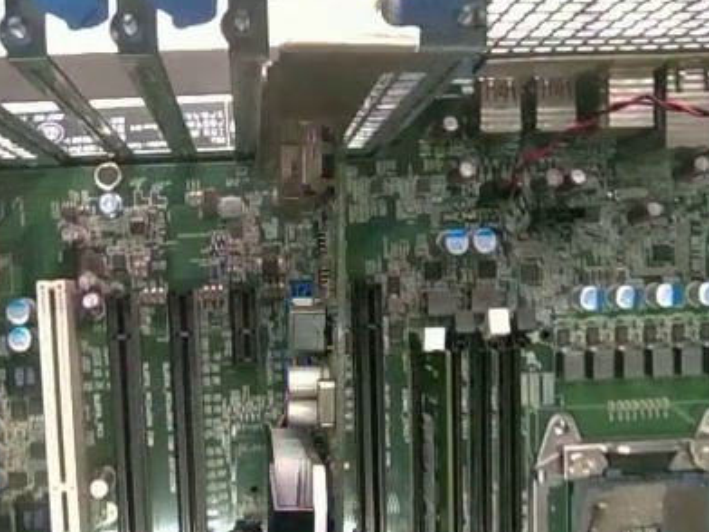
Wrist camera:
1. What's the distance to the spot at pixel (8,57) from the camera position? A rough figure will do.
Looks like 0.13 m.
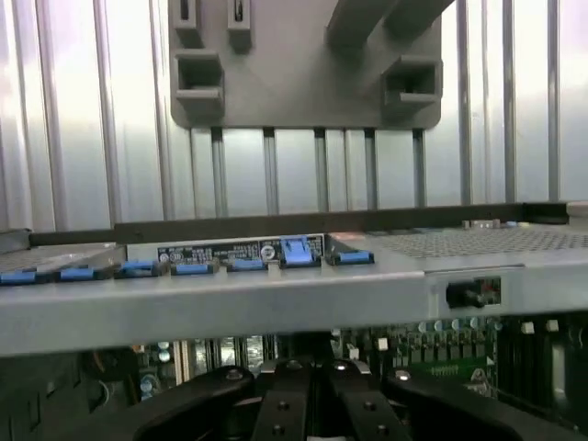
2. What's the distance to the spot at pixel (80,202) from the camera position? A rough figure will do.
Looks like 0.26 m.
